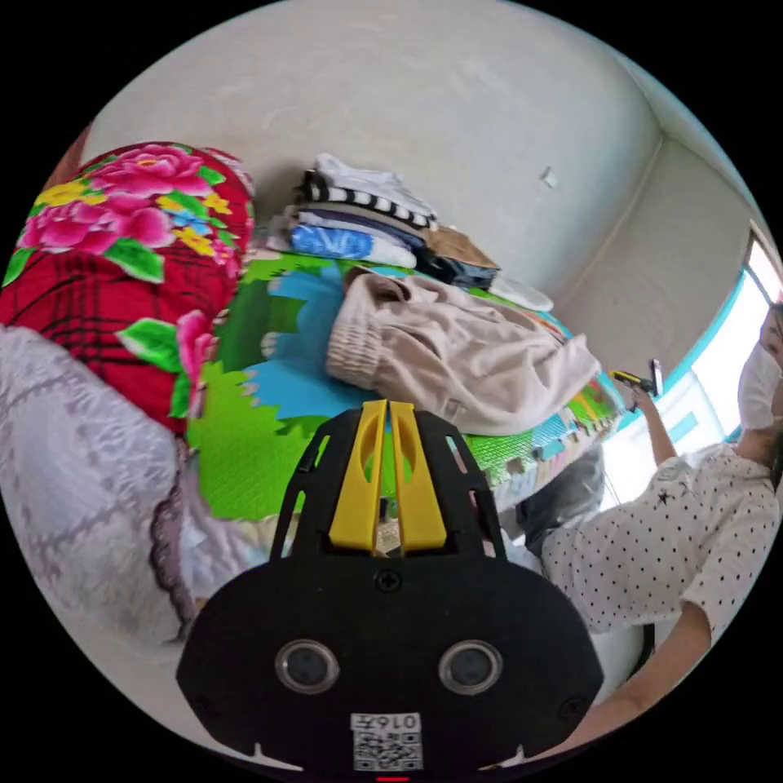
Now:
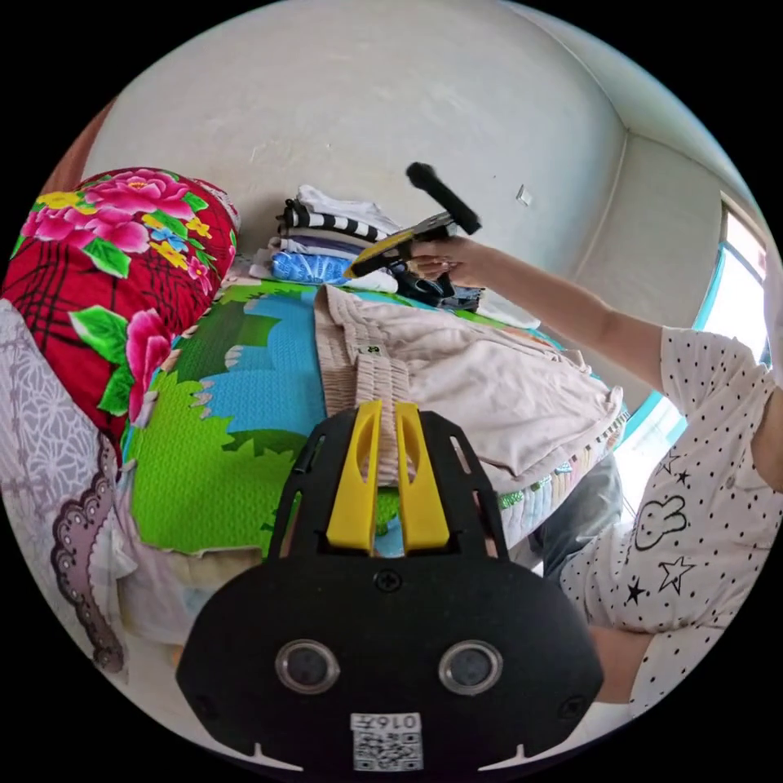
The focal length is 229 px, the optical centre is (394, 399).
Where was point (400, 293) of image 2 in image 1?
[418, 268]
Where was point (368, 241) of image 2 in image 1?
[388, 216]
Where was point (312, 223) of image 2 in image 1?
[333, 197]
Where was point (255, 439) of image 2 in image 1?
[303, 424]
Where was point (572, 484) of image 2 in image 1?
[558, 469]
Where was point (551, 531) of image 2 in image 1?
[535, 508]
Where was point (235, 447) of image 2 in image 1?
[286, 432]
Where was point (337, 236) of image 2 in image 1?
[357, 211]
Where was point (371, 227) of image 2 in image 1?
[392, 203]
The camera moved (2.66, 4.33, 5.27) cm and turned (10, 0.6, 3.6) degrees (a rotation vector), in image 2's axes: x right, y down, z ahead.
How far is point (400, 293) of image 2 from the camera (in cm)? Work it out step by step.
Same point in image 1: (418, 268)
Lens distortion: too large to triangulate
Estimated depth ≈ 82.0 cm
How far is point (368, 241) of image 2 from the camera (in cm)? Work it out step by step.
Same point in image 1: (388, 216)
Lens distortion: too large to triangulate
Estimated depth ≈ 64.1 cm
